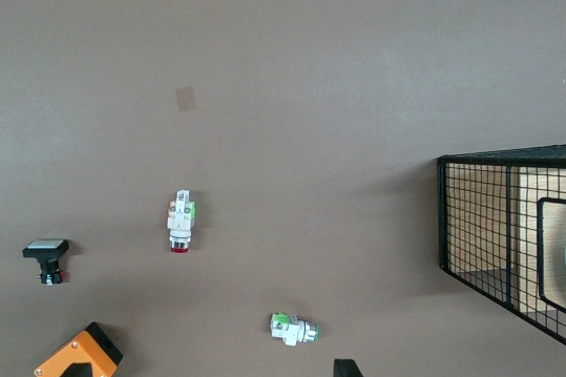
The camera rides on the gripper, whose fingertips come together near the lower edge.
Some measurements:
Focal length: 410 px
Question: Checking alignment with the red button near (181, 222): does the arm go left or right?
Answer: left

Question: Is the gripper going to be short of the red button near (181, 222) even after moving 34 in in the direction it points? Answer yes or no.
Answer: no

